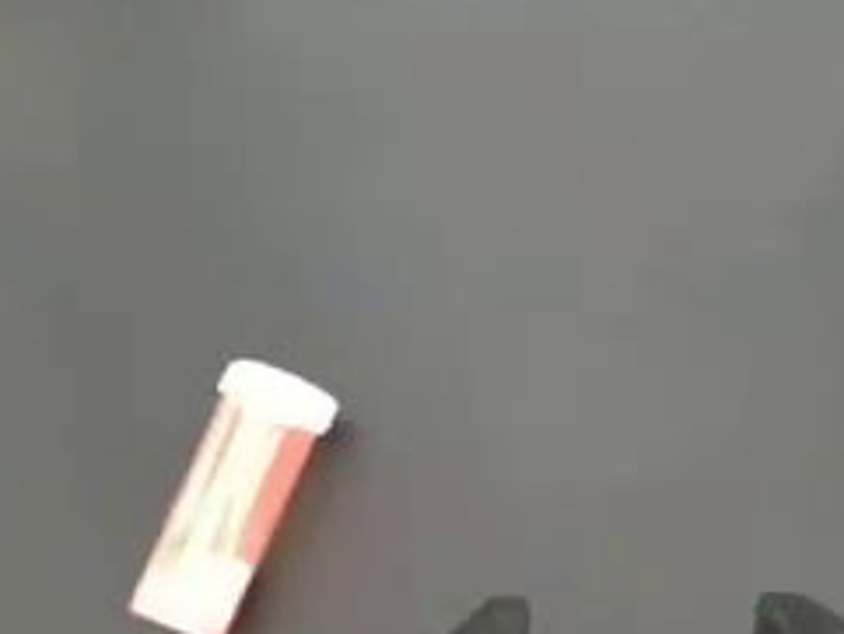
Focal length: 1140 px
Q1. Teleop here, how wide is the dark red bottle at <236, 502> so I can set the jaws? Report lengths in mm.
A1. The breadth of the dark red bottle at <236, 502> is about 24 millimetres.

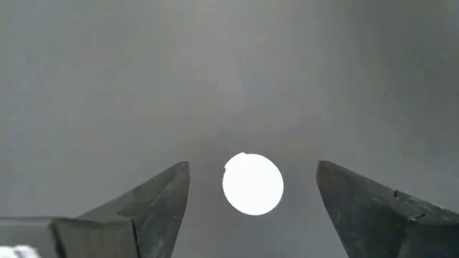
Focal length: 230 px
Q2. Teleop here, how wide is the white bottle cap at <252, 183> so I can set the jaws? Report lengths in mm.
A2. The breadth of the white bottle cap at <252, 183> is about 29 millimetres.

